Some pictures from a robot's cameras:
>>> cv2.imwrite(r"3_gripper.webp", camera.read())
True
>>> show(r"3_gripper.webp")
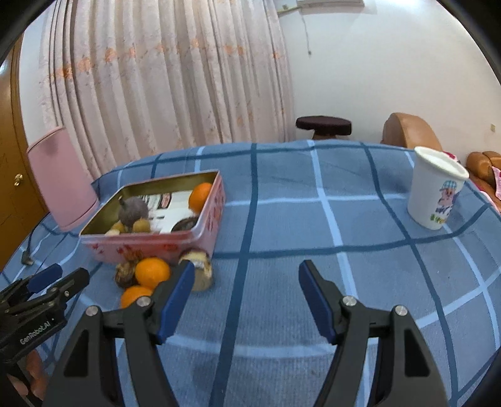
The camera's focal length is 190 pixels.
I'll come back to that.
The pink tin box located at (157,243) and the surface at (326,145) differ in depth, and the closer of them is the pink tin box located at (157,243).
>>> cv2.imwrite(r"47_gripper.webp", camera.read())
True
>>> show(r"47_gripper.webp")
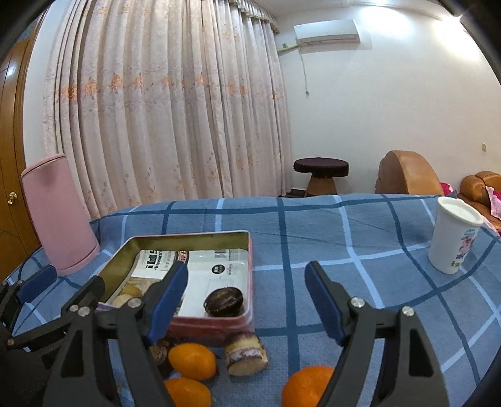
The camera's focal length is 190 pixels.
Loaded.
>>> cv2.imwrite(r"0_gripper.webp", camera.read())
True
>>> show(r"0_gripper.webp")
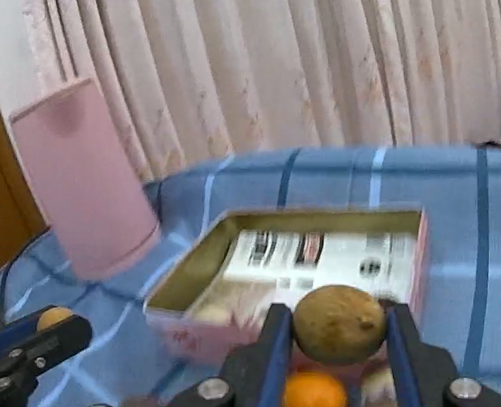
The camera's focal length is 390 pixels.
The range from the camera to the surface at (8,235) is 101.8 cm.
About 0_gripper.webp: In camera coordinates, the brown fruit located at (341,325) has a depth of 10.6 cm.
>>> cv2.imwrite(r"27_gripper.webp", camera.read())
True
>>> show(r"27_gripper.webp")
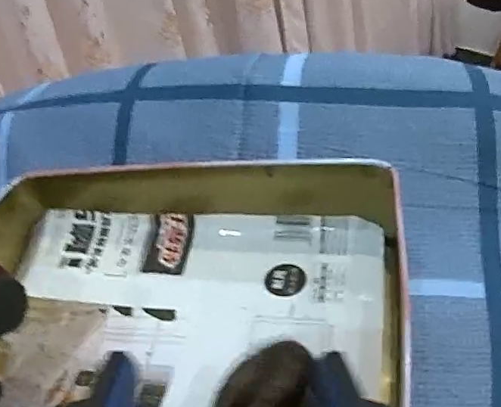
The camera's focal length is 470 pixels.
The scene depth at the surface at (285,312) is 19.3 cm.
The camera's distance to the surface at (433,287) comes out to 19.2 cm.
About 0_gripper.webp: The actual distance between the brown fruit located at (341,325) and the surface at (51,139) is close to 39.4 cm.
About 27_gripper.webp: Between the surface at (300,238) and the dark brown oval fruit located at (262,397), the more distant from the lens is the surface at (300,238).
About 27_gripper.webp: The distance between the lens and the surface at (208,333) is 18.8 cm.
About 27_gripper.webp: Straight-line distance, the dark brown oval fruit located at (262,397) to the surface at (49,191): 18.1 cm.
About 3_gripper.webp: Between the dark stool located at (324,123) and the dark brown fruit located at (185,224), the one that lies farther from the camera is the dark stool.
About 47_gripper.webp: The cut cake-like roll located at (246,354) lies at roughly 11.8 cm from the camera.
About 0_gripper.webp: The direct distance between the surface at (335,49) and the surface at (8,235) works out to 127.2 cm.
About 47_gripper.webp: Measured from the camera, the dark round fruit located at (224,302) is 17.3 cm away.
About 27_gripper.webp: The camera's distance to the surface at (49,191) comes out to 24.1 cm.
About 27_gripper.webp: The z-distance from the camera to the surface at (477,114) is 21.6 cm.
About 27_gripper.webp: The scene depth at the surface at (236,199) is 22.3 cm.
